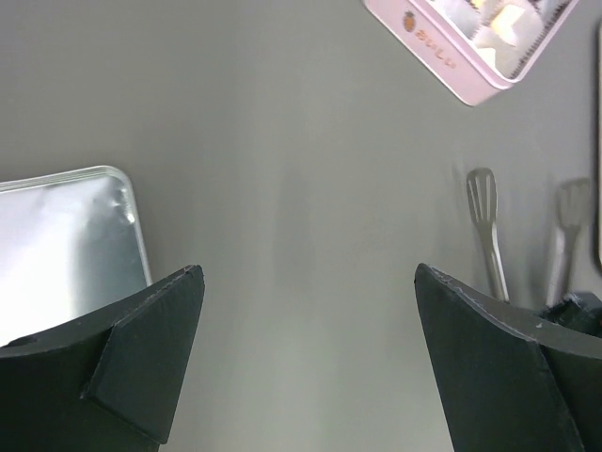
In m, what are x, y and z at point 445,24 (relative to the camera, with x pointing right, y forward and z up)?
(0.134, 0.348, 0.193)

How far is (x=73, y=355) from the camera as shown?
0.069 metres

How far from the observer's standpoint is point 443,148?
39.3 cm

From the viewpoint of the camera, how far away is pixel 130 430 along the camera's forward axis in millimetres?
91

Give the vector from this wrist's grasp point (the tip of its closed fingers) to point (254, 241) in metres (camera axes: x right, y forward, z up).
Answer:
(-0.047, 0.182, 0.006)

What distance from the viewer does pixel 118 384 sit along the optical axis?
0.085 metres

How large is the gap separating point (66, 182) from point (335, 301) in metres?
0.252

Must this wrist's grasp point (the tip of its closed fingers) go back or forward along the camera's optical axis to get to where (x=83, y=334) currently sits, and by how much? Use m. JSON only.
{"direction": "back", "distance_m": 0.071}

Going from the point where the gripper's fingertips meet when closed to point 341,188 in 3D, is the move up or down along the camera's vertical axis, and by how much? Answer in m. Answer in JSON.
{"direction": "up", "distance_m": 0.056}

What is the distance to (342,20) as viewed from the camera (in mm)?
379

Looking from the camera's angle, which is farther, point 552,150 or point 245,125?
point 552,150

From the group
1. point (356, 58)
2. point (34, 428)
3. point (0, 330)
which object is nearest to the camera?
point (34, 428)

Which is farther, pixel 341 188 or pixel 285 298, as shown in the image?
pixel 341 188

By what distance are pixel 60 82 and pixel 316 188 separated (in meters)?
0.237

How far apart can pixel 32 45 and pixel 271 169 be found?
0.223 meters

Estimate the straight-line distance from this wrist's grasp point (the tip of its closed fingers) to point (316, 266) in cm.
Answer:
19.5

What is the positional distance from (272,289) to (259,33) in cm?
24.5

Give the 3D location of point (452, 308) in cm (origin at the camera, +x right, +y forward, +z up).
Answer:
(4.4, 11.0, -2.5)

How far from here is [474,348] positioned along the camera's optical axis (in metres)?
0.095

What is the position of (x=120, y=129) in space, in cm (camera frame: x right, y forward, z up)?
(-15.9, 31.3, 8.3)

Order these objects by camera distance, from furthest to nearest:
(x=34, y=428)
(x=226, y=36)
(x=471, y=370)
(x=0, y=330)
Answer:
(x=226, y=36), (x=0, y=330), (x=471, y=370), (x=34, y=428)

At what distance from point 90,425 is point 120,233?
0.834 ft

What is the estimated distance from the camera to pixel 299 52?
1.189 ft

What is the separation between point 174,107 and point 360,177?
18.5 centimetres

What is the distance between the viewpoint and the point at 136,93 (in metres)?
0.319

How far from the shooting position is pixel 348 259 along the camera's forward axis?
35.2cm
